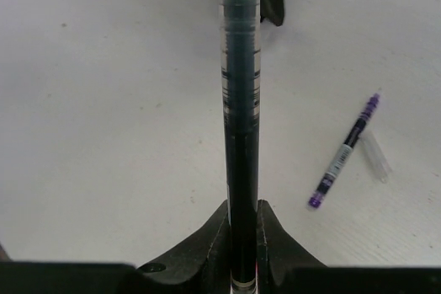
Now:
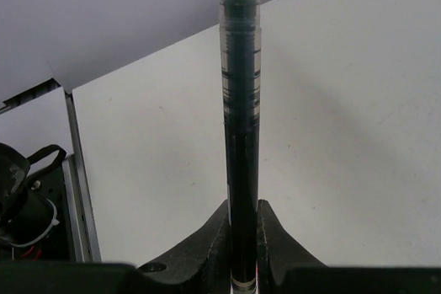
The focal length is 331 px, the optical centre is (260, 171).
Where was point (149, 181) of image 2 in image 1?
[1, 111]
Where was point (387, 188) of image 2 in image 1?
hidden
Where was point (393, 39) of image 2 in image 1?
out of view
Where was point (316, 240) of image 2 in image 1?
[186, 97]
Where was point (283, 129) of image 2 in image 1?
[127, 9]
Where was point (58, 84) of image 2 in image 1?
out of view
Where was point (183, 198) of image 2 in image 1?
[44, 112]
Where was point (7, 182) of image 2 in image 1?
moved
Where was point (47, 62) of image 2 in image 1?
out of view
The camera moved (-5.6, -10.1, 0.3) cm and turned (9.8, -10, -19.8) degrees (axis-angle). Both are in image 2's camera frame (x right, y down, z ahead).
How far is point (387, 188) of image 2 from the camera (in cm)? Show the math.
Same point in image 1: hidden, so can't triangulate
Estimated depth: about 36.8 cm
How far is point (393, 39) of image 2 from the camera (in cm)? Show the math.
Same point in image 1: out of view, so can't triangulate
Estimated depth: about 51.0 cm
